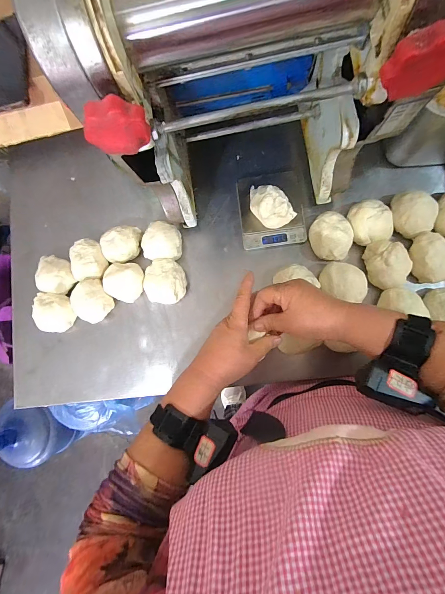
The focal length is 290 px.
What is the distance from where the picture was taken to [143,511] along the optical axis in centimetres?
29.6

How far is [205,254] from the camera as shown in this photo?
510mm

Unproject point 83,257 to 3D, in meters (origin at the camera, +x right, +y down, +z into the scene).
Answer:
(-0.234, -0.067, 0.497)

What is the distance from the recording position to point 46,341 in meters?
0.519

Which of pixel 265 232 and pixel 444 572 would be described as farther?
pixel 265 232

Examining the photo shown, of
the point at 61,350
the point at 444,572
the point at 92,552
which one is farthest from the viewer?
the point at 61,350

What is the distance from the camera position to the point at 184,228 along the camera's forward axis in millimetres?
515

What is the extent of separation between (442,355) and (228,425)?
0.745 ft

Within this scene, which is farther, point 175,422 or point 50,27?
point 175,422

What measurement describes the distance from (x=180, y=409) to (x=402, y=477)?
21.9cm

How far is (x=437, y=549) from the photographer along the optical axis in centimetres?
15.9

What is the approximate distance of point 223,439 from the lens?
313 mm

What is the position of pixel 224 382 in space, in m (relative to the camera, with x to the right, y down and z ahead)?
(0.003, 0.102, 0.352)

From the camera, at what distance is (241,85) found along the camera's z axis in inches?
15.11

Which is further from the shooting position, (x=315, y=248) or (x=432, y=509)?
(x=315, y=248)

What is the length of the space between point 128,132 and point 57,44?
0.199 ft

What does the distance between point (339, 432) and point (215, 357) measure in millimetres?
159

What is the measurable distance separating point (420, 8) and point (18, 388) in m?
0.685

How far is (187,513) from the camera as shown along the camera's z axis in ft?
0.775

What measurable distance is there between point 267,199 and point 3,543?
178.0 cm

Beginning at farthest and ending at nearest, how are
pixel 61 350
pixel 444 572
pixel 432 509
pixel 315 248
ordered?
pixel 61 350, pixel 315 248, pixel 432 509, pixel 444 572

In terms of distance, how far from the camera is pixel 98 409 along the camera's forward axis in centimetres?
92.3

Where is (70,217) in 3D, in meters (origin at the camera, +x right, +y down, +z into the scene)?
(-0.295, -0.154, 0.570)
